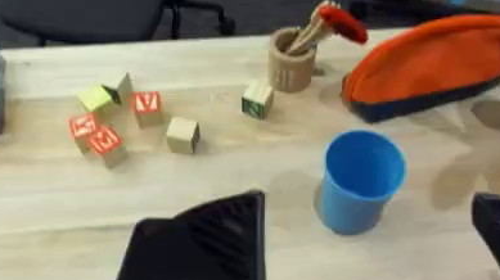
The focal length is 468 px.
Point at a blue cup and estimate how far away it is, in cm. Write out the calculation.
Pixel: (359, 181)
Edge pixels: (351, 234), (371, 132)
Span in pixels = √((371 − 351)² + (234 − 132)²) = 104 px
Actual span ≈ 11.1 cm
Depth = focal length × actual span ÷ span in pixels = 468 × 11.1 ÷ 104 = 50.0 cm
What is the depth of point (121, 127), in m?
0.571
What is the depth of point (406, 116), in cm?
59.6
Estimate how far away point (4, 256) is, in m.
0.483
